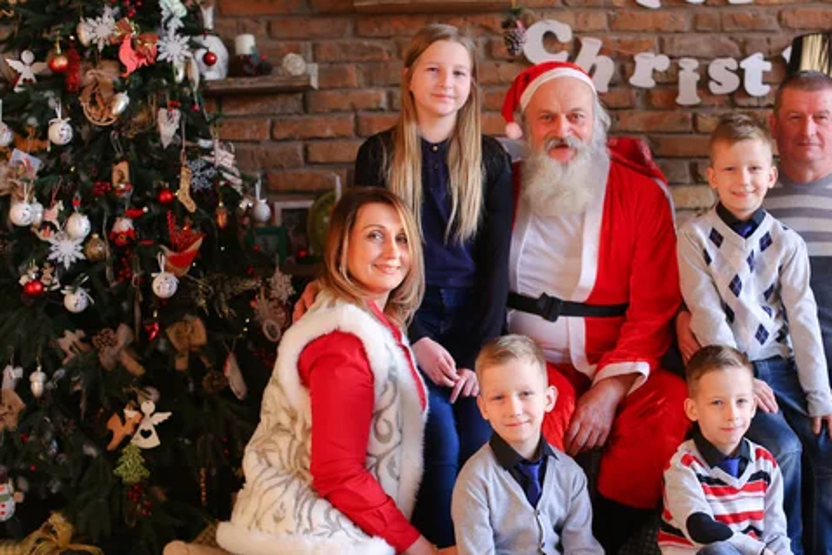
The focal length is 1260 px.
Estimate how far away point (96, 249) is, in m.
3.545
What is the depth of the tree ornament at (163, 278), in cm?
350.6
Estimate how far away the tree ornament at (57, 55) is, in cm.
352.7
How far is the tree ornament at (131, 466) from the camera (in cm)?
354.1
